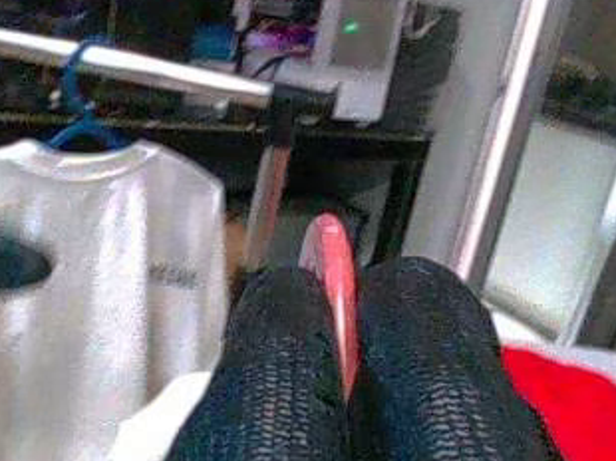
(1) Could you estimate how far the spot at (38, 358) is from the camera? Use cm.
Solution: Its depth is about 72.3 centimetres.
(2) Between the spot at (108, 342) and the spot at (479, 344), which is further from where the shot was taken?
Solution: The spot at (108, 342) lies farther out.
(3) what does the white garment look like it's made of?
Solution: It looks like soft fabric, probably T-shirt cloth.
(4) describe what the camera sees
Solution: Two dark textured gripper fingers hold a curved pinkish-red object, with a white shirt on a blue hanger on a rack to the left, something bright red at lower right, and cluttered shelving behind.
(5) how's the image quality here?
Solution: It's grainy and soft, with washed-out bright areas.
